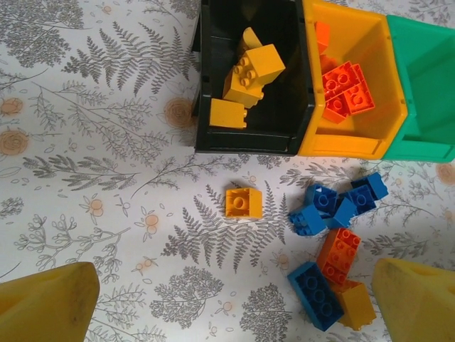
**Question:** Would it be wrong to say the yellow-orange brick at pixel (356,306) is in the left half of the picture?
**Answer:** yes

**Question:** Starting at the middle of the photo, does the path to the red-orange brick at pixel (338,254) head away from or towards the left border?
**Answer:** away from

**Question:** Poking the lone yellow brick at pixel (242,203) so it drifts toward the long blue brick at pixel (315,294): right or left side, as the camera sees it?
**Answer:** left

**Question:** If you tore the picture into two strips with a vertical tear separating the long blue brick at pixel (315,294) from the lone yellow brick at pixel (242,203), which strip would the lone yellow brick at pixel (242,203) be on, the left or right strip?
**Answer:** left

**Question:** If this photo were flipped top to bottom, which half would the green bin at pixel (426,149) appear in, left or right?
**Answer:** right

